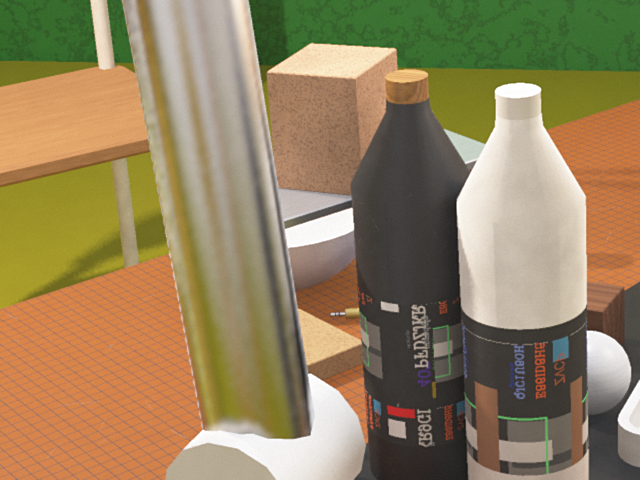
1. So how far away from us is the box seen at 326,113 in this picture?
121.5 cm
2. Distance, the box seen at 326,113 to the bottle seen at 523,302?
21.2 cm
3. Using depth, how far is the spot at 246,351 from the spot at 311,336?
42.2 cm
4. Any idea how far the spot at 334,426 is from the spot at 233,421?
7.9 cm
5. Is the spot at 233,421 in front of the spot at 602,103, as seen from the camera?
Yes
6. What's the distance to the bottle seen at 523,302 from the camera position?
111.9 cm
